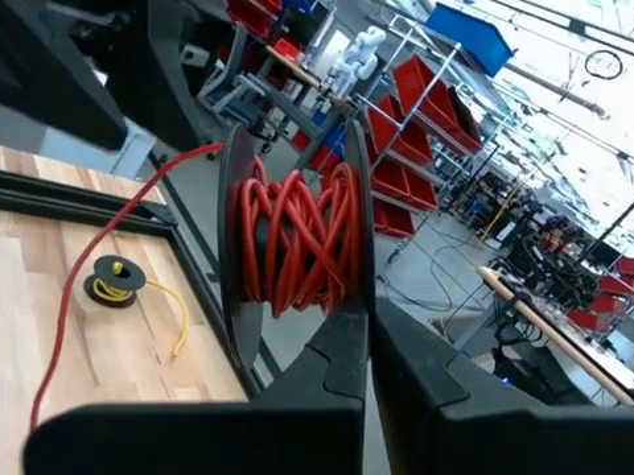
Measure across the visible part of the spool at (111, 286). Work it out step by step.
Actual size ≈ 6.4 cm
Edge pixels: (103, 304), (126, 260)
Size in pixels = √((126 − 103)² + (304 − 260)²) = 50 px
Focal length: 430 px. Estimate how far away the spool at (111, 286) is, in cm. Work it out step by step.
Distance = focal length × actual size / size in pixels = 430 × 6.4 / 50 = 55.0 cm
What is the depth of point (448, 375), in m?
0.07
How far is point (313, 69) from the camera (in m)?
3.78
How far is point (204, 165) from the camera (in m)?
3.39
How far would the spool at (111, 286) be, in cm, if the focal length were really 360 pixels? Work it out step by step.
Distance = focal length × actual size / size in pixels = 360 × 6.4 / 50 = 46.1 cm
